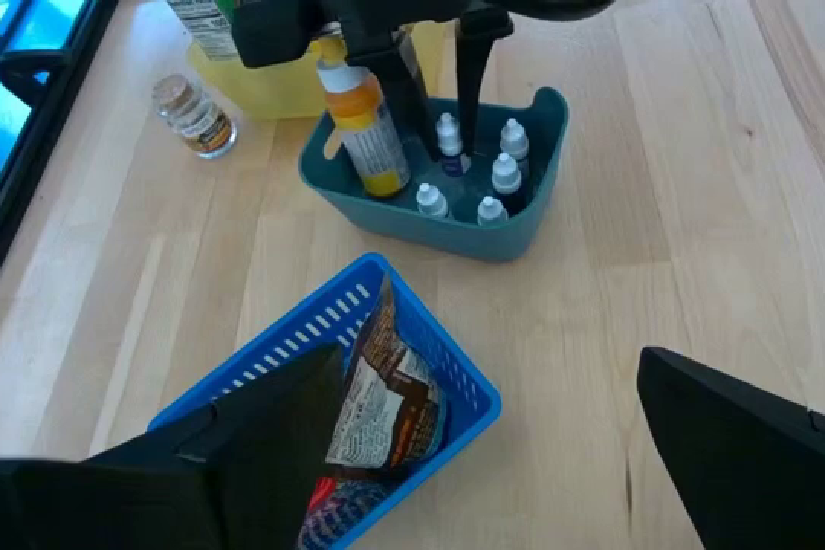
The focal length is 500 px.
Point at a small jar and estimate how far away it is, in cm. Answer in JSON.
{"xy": [194, 113], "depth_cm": 38.4}
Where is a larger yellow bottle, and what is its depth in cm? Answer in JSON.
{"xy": [358, 126], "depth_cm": 29.9}
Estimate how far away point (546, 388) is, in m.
0.28
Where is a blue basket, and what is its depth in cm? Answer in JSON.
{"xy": [407, 399], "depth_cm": 24.1}
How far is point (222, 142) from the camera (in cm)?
41.1
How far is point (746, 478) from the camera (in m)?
0.07
